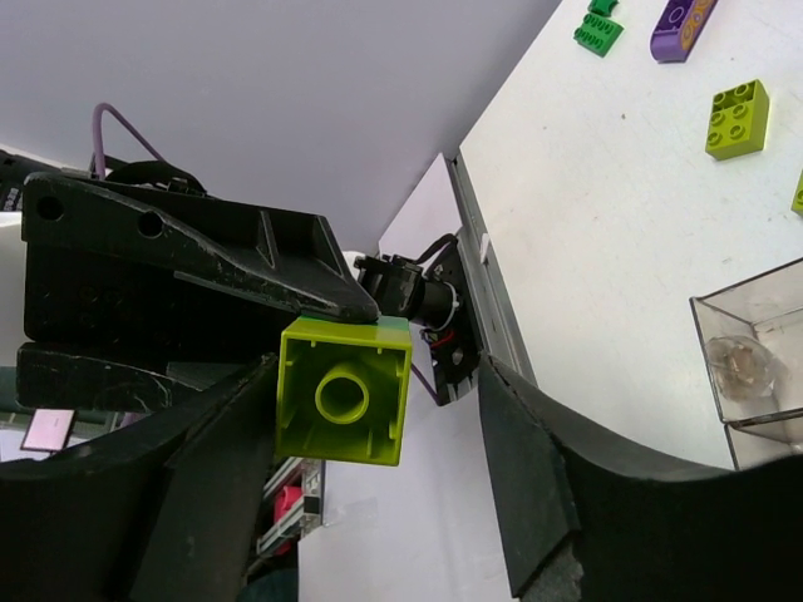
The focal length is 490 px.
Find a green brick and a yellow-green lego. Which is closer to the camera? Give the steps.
Green brick: at (597, 31), depth ≈ 53.6 cm
Yellow-green lego: at (737, 126), depth ≈ 35.2 cm
Depths: 35.2 < 53.6
Answer: yellow-green lego
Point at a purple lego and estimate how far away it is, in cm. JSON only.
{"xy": [684, 18], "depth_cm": 41.9}
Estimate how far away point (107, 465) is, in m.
0.065
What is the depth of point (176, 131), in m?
0.753
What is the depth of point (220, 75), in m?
0.697
